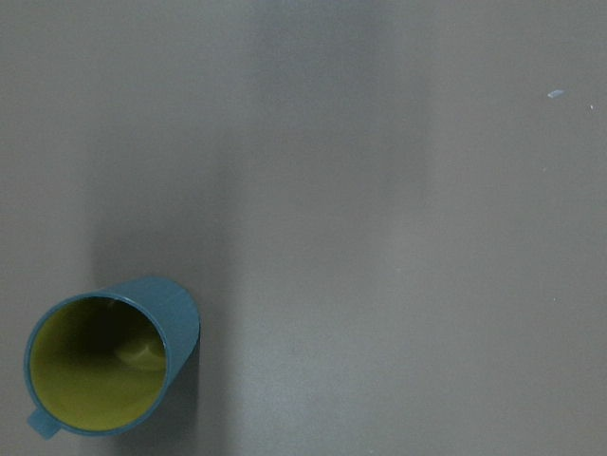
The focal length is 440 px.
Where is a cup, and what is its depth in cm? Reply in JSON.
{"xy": [105, 365], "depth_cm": 32.2}
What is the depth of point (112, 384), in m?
0.304
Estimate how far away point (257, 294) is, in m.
0.347
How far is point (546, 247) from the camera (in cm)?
35.5
